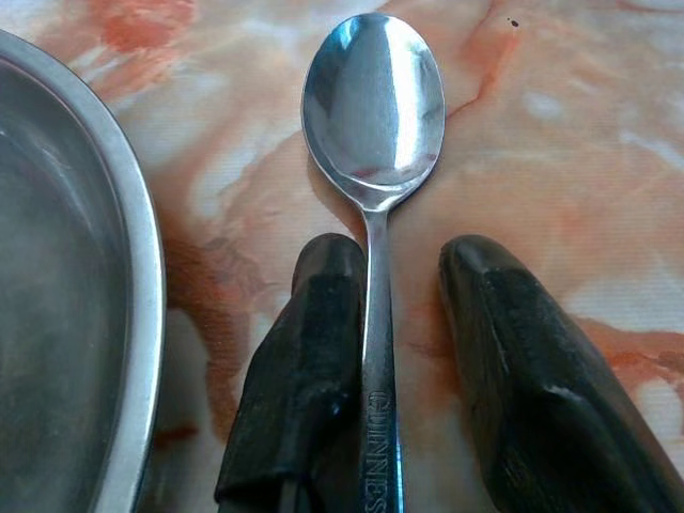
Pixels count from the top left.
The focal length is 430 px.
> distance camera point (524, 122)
4.9in
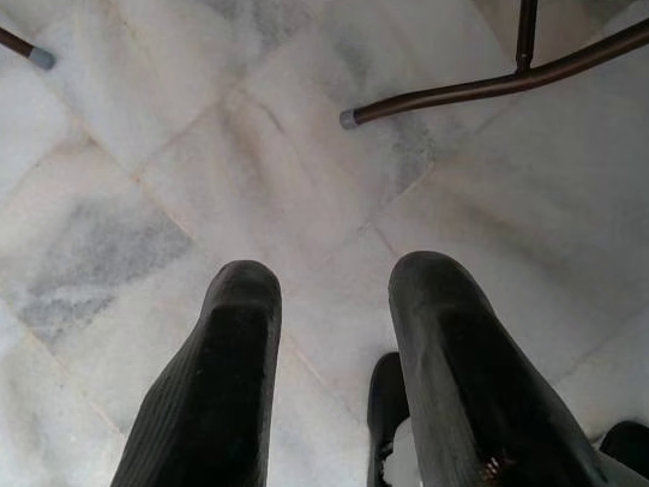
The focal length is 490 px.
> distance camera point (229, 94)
27.5in
